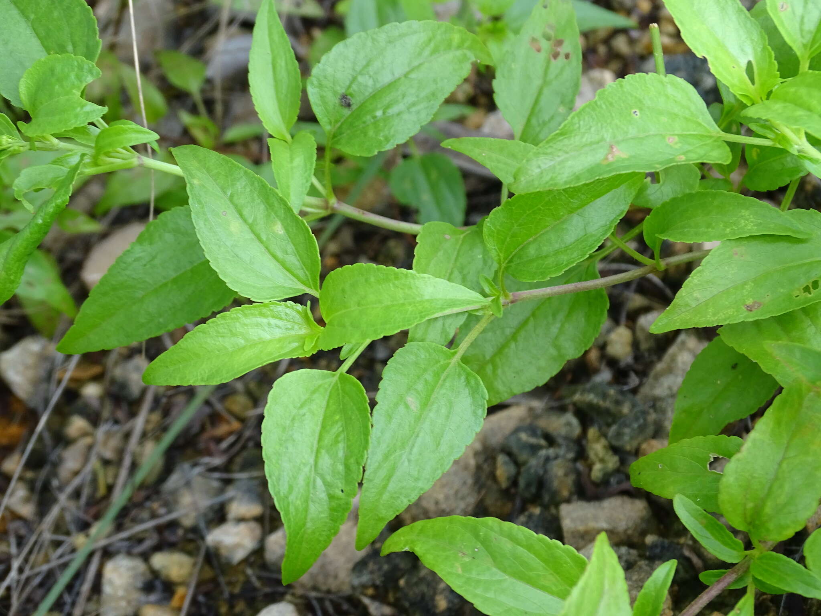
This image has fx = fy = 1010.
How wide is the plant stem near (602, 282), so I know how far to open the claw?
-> 0.1 in
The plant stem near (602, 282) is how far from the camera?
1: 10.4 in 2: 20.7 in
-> 1
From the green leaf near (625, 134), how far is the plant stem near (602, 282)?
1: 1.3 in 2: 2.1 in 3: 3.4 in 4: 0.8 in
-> 2
